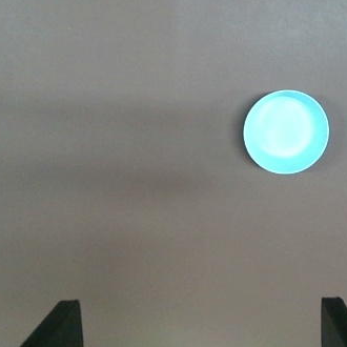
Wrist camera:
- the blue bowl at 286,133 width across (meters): 0.123
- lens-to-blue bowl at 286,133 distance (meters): 0.607
